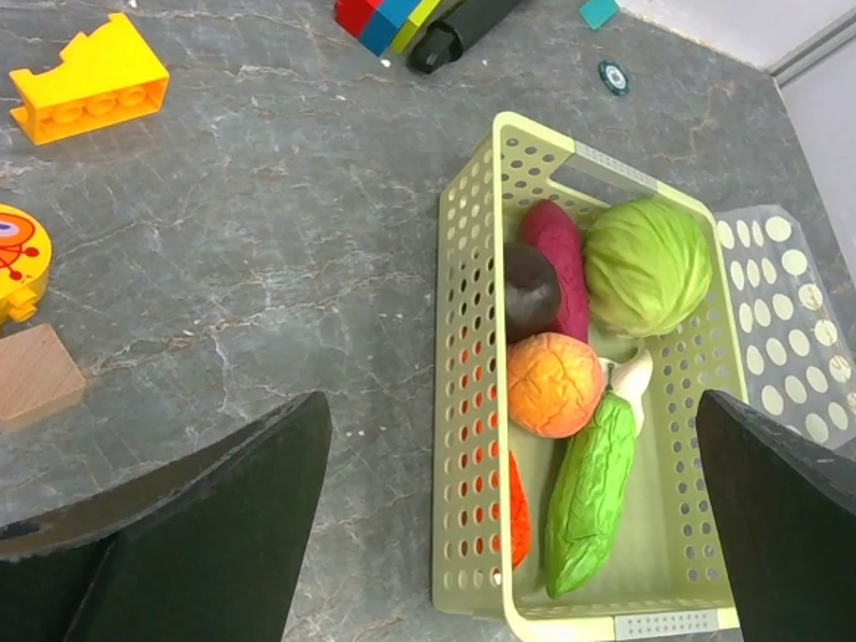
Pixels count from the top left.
If the wooden square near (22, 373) were dragged vertically to the bottom of the photo, would the bottom-right quarter contain it?
Answer: no
Because of the wooden square, which side of the frame is the risky lane, right or left?
Answer: left
